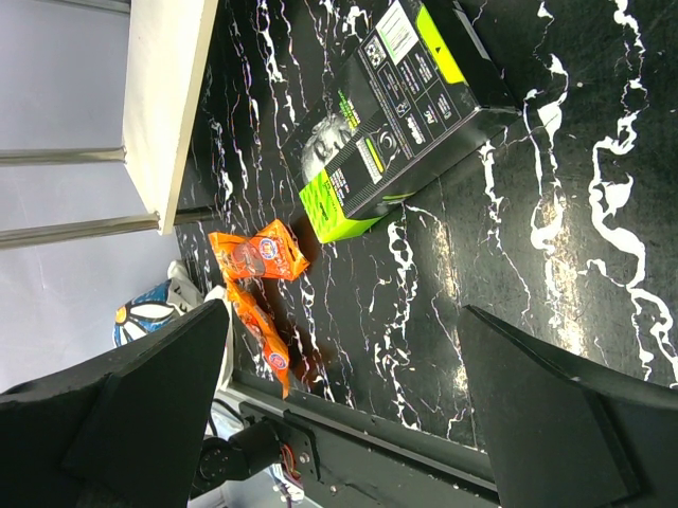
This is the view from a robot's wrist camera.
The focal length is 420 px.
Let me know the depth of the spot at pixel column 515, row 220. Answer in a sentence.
The spot at pixel column 515, row 220 appears at a camera distance of 0.288 meters.
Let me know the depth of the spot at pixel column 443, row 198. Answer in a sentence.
The spot at pixel column 443, row 198 appears at a camera distance of 0.328 meters.
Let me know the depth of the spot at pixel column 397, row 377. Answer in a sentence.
The spot at pixel column 397, row 377 appears at a camera distance of 0.406 meters.
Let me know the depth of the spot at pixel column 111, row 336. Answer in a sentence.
The spot at pixel column 111, row 336 appears at a camera distance of 0.738 meters.
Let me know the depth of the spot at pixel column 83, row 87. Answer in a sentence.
The spot at pixel column 83, row 87 appears at a camera distance of 0.729 meters.
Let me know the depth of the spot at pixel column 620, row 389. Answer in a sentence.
The spot at pixel column 620, row 389 appears at a camera distance of 0.071 meters.
